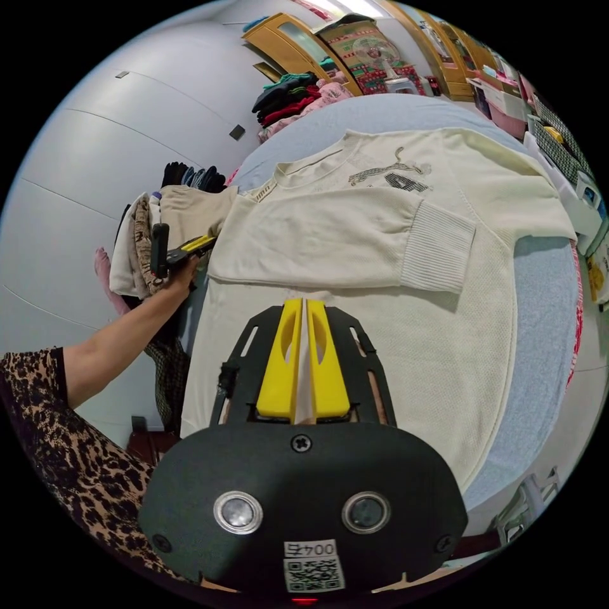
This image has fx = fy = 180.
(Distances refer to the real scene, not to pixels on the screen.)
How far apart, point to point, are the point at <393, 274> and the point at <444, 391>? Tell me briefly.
About 12.5 cm, straight-line.
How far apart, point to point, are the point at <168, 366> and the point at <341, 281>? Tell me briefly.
About 54.1 cm, straight-line.
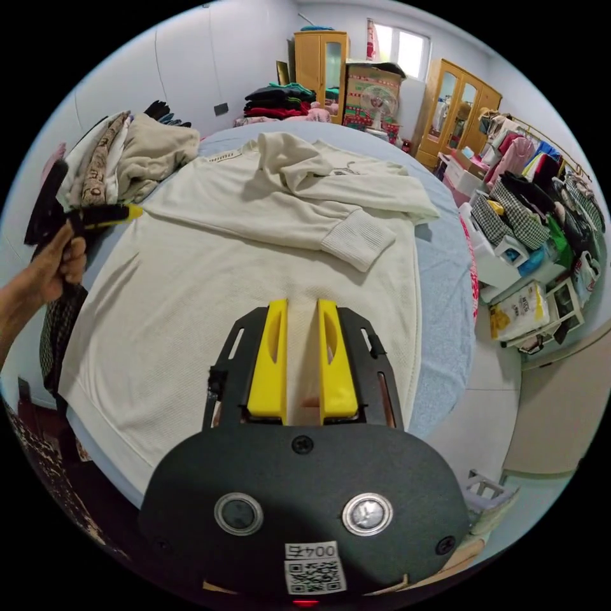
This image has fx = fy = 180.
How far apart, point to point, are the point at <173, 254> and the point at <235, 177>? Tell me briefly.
About 21.5 cm, straight-line.
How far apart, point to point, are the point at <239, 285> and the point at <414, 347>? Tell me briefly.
About 20.0 cm, straight-line.
